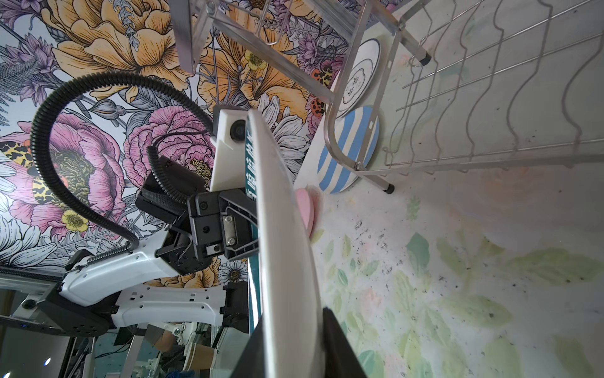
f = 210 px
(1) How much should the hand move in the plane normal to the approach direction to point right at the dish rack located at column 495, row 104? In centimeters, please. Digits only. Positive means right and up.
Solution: [+23.9, +6.8]
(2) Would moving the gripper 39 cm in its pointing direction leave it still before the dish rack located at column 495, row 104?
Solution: No.
